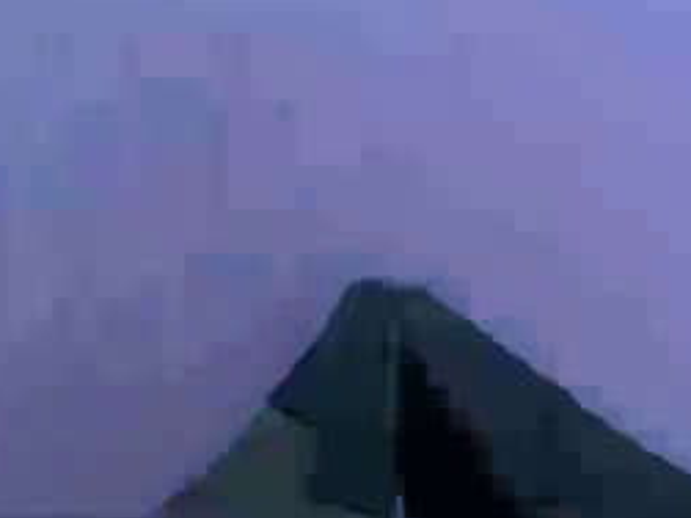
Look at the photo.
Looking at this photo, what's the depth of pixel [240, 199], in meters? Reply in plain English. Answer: It's 0.104 m away.
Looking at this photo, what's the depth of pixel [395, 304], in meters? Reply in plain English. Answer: It's 0.099 m away.
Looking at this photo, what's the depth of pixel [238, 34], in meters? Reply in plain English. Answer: It's 0.104 m away.
